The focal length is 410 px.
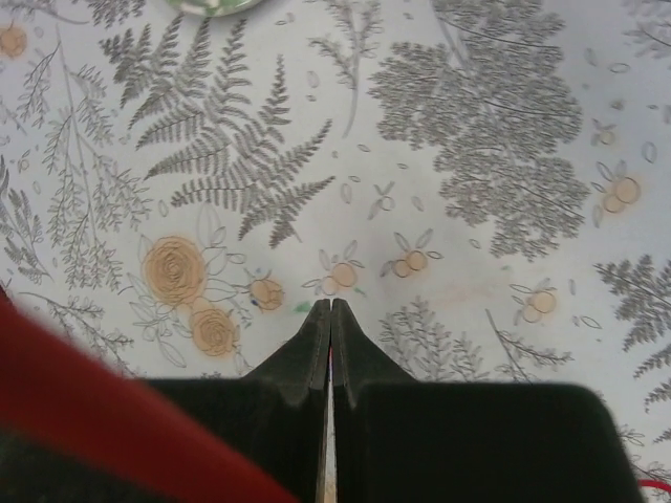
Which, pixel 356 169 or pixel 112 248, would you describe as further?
pixel 112 248

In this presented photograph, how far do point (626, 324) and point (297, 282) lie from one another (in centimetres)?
15.5

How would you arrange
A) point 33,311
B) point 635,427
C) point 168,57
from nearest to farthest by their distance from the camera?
point 635,427, point 168,57, point 33,311

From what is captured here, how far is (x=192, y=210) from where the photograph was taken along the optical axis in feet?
0.75

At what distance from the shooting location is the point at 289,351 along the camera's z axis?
9.5cm

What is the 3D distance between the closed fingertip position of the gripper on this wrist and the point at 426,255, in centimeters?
7.1

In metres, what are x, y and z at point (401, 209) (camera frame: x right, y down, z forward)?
(0.032, -0.023, 0.201)

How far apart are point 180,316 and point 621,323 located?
0.730ft

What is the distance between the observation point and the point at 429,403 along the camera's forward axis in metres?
0.03

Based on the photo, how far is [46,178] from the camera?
9.80 inches

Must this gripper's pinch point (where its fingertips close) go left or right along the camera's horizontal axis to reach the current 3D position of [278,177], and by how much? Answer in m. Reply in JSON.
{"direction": "left", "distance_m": 0.029}

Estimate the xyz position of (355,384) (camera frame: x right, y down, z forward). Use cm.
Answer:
(0.4, 2.3, 7.5)

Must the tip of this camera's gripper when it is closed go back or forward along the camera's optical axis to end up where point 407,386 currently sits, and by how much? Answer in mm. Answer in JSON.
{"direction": "back", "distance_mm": 115}

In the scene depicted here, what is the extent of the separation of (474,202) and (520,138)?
1.37 inches

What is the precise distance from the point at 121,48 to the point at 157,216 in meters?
0.10

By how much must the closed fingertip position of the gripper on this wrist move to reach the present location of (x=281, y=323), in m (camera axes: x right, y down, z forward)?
(-0.028, 0.017, 0.071)

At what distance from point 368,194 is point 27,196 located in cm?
21.4

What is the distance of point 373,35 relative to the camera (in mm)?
198

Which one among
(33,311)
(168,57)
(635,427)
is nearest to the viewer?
(635,427)

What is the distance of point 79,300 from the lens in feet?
0.82

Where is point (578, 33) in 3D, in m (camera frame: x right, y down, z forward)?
(0.106, -0.098, 0.178)

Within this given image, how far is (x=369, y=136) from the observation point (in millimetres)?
202

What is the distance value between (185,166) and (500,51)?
16.9 cm

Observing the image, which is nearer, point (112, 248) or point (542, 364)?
point (542, 364)

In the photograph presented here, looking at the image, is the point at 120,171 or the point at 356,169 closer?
the point at 356,169

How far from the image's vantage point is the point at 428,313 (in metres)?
0.20

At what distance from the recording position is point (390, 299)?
8.11 inches
